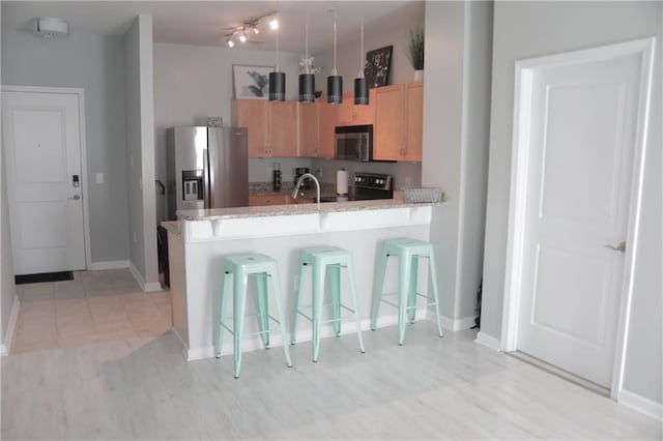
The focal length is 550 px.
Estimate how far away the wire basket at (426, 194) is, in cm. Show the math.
Edges: (402, 195), (444, 194)
Physical span ~ 32.7 cm
Span in pixels = sqrt((444 - 402)**2 + (195 - 194)**2) = 42 px
Distance = focal length * physical span / span in pixels = 550 * 32.7 / 42 = 428.2 cm
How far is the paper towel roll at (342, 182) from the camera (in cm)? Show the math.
Edges: (342, 169), (342, 195)
Physical span ~ 31.0 cm
Span in pixels = 195 - 169 = 26 px
Distance = focal length * physical span / span in pixels = 550 * 31.0 / 26 = 655.8 cm
